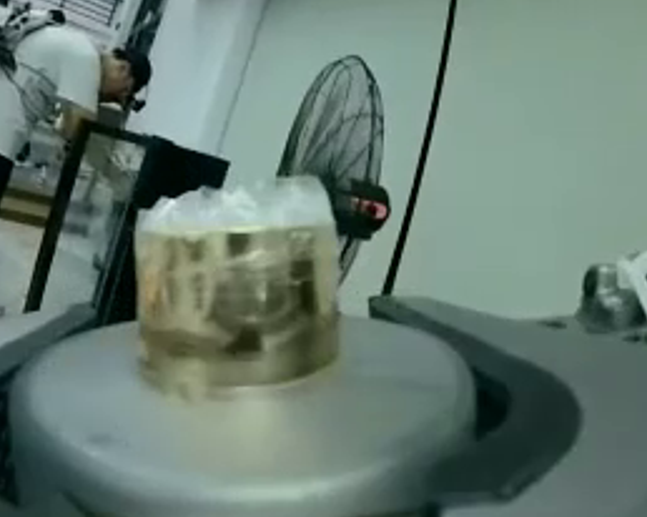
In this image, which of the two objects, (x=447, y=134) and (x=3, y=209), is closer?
(x=447, y=134)

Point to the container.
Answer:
(239,312)

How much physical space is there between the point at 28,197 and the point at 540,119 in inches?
145.29

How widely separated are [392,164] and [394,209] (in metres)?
0.217

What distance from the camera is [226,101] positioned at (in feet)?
9.236

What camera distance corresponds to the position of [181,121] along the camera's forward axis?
10.117 feet

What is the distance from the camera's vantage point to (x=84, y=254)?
1.388 m

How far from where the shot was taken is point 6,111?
1.020 metres

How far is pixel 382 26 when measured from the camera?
182.1 cm

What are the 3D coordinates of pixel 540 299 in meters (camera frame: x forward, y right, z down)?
(1.392, 0.772, 0.184)

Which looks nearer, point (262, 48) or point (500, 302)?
point (500, 302)

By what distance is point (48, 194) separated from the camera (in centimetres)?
295.5

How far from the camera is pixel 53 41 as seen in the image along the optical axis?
99.8 cm

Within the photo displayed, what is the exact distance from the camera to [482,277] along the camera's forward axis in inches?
60.79

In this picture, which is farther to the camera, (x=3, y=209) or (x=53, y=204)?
(x=3, y=209)

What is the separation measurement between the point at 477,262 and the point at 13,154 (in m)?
1.880

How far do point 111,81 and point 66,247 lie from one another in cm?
72.3

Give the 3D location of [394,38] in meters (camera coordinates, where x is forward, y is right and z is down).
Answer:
(1.774, 0.426, -1.104)
